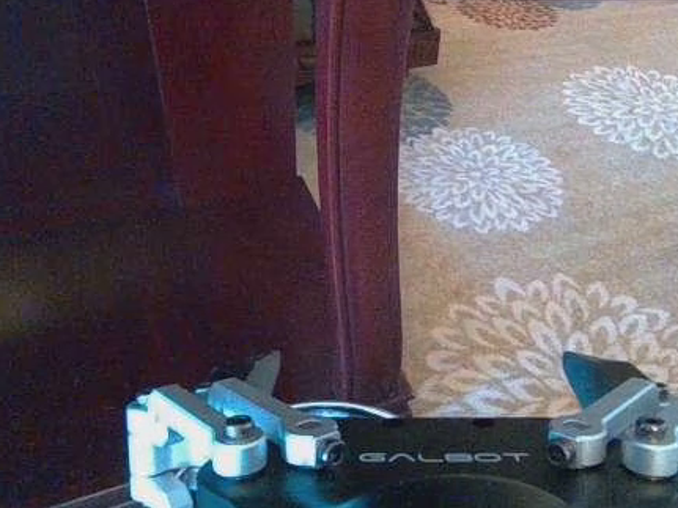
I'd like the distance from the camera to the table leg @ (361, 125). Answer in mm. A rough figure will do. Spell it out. five hundred eight millimetres
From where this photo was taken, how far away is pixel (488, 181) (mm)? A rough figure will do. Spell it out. one thousand one hundred four millimetres
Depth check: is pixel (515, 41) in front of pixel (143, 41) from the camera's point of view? no
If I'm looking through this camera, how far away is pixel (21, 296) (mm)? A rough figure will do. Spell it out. seven hundred ninety-four millimetres
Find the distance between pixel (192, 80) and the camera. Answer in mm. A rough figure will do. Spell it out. eight hundred five millimetres
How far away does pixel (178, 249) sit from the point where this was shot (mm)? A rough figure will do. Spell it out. eight hundred sixty millimetres
